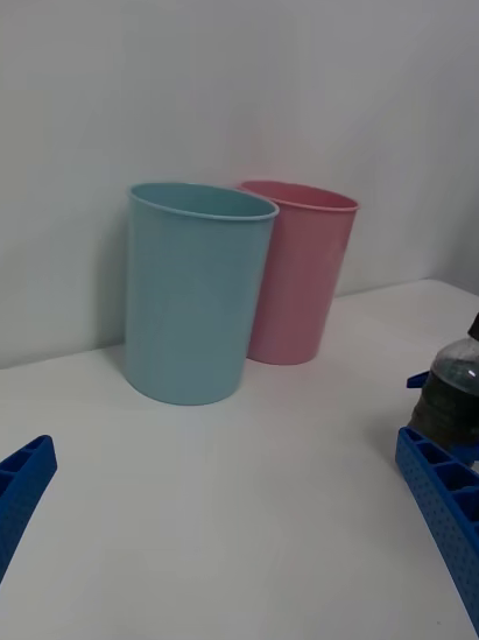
Prompt: Pick the farther one: the bottle near 466,389 or the pink bin near 295,274.
Response: The pink bin

Prompt: How far is the pink bin near 295,274 located from the bottle near 466,389? Report lengths in cm. Roughly is fine.
Response: 23 cm

Prompt: What's the depth of pixel 34,597 in this frame? Report lengths in cm. Roughly is fine.
Response: 28 cm

Prompt: How far back is pixel 455,18 relative to pixel 194,225, as seen by the camera? Report lengths in cm. Roughly is fine.
Response: 36 cm

Prompt: Say the depth of pixel 98,7. Report lengths in cm. Roughly is fine.
Response: 41 cm

Prompt: What's the camera depth reading for pixel 470,399? Report lengths in cm. Roughly is fine.
Response: 42 cm

